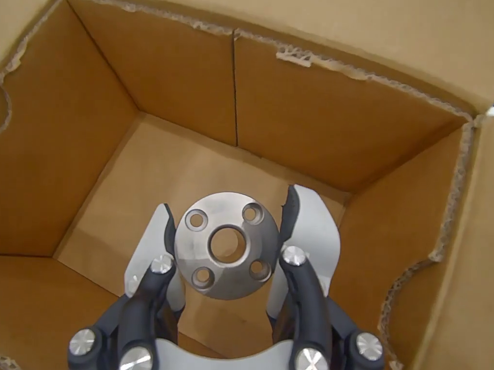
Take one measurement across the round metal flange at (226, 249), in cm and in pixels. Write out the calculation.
Physical span ≈ 5.3 cm
Endpoints: (226, 192), (226, 299)
Apparent span = 299 - 192 = 107 px
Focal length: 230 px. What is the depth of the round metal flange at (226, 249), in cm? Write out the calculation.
Distance from the camera = focal length × physical span / apparent span = 230 × 5.3 / 107 = 11.4 cm
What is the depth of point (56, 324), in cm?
15.8
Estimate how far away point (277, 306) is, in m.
0.09
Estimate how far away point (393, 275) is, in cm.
12.9
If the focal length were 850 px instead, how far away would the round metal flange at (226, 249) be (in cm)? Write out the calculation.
Distance from the camera = focal length × physical span / apparent span = 850 × 5.3 / 107 = 42.1 cm
